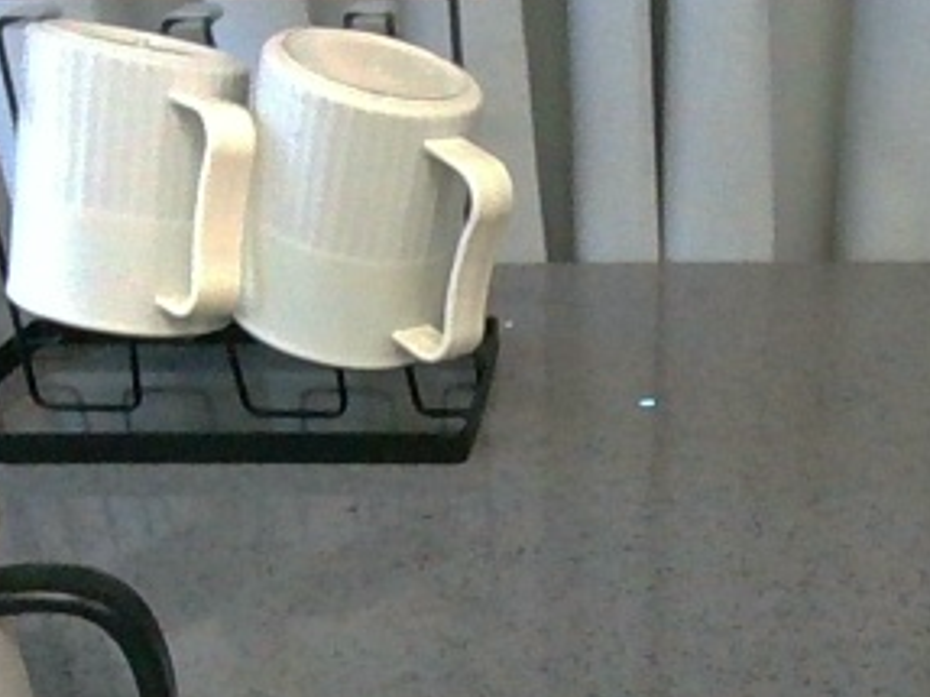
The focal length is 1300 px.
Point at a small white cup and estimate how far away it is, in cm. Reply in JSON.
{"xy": [134, 128], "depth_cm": 43.2}
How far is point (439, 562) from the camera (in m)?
0.443
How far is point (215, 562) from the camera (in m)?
0.443
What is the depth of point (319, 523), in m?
0.466
